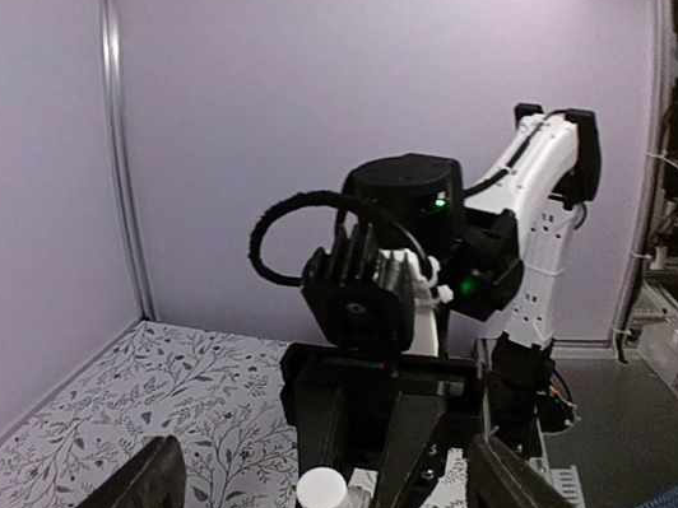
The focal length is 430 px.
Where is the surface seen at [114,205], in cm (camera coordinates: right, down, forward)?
(-48.0, -10.2, 84.1)

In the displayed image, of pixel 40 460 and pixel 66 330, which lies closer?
pixel 40 460

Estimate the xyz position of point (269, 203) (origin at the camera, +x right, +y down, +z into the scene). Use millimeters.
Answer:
(-130, -95, 801)

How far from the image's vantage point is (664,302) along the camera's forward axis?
0.88m

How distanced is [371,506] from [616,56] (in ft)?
2.46

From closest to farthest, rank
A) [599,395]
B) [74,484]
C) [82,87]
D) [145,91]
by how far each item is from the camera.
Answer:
[74,484] < [599,395] < [82,87] < [145,91]

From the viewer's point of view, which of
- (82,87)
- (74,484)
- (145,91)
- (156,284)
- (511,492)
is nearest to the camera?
(511,492)

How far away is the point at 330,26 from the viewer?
2.175ft

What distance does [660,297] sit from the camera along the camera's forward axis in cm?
91.2

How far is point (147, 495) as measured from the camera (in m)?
0.07

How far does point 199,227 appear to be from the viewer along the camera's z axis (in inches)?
33.58

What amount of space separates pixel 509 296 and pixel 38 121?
2.501ft

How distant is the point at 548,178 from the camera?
0.37 metres

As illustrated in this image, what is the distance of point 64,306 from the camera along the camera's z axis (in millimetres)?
702

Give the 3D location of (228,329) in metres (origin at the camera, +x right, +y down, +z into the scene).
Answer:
(-0.242, 0.167, 0.929)

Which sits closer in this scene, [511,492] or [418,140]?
[511,492]

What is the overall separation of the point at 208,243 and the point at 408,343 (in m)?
0.76

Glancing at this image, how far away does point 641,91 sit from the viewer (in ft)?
1.91

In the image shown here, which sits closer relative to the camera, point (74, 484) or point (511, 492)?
point (511, 492)

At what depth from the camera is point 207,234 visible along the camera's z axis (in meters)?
0.85

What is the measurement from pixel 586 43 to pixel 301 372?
0.70 m

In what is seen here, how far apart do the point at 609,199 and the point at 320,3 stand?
0.60m

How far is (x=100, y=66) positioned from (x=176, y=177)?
29.2cm
